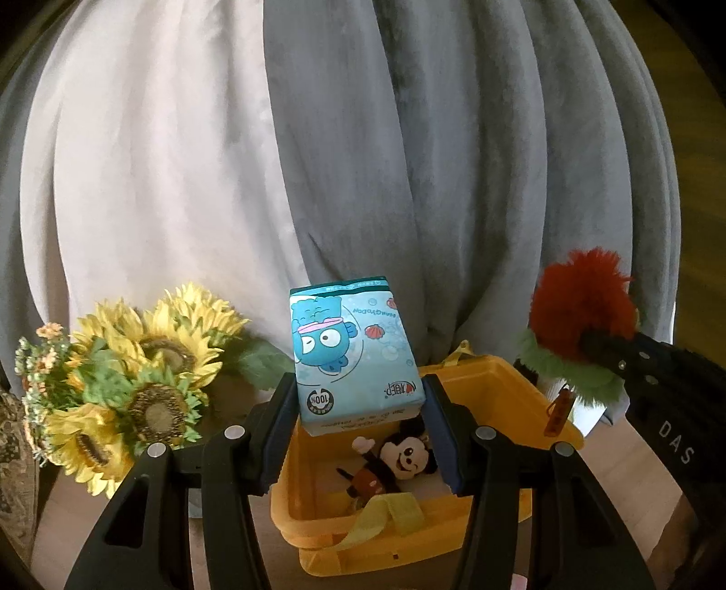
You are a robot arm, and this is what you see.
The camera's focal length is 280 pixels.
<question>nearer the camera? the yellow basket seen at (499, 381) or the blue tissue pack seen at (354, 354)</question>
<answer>The blue tissue pack</answer>
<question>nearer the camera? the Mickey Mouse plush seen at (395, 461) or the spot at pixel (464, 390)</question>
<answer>The Mickey Mouse plush seen at (395, 461)</answer>
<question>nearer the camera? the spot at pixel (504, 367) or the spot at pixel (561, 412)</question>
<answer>The spot at pixel (561, 412)</answer>
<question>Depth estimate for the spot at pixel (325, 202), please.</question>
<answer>306 mm</answer>
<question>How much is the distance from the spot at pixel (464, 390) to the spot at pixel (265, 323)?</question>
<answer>271 mm</answer>
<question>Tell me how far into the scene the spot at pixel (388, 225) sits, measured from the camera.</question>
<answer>291 mm</answer>
